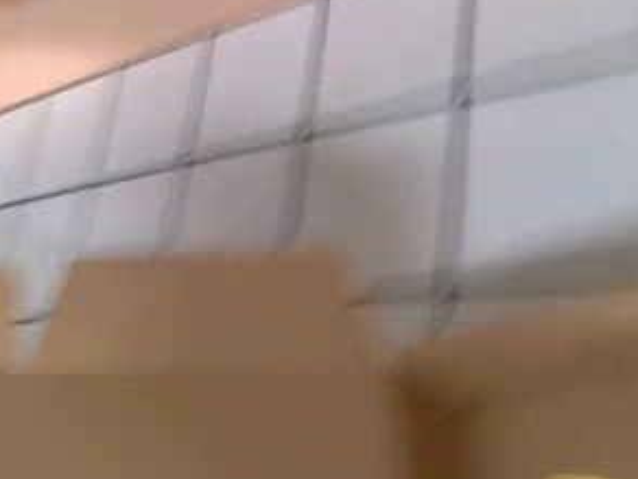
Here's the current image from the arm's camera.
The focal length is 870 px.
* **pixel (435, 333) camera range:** 39.9 cm
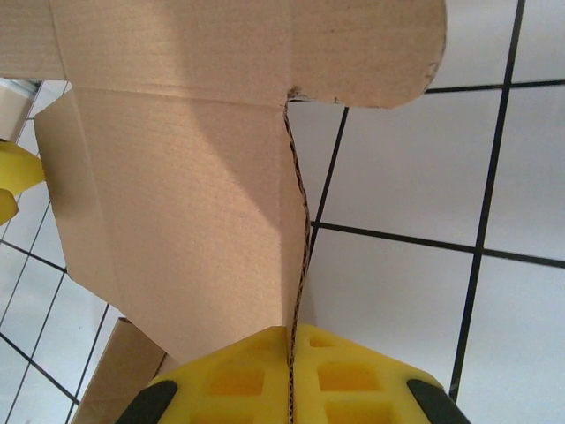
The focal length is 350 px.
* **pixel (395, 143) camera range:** 22.9 cm
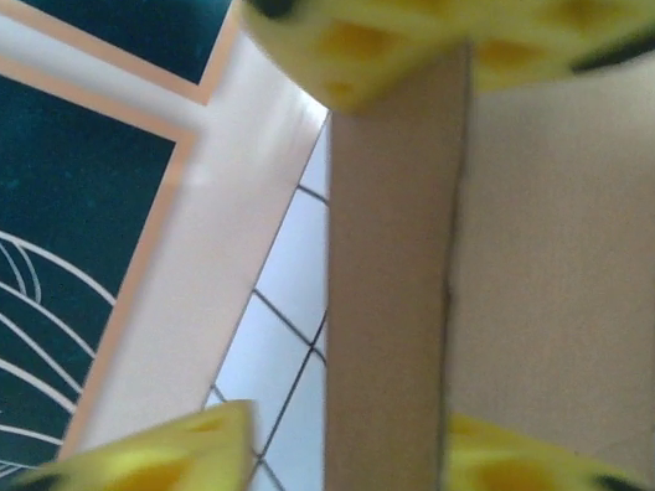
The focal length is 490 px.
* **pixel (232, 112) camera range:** 36.7 cm
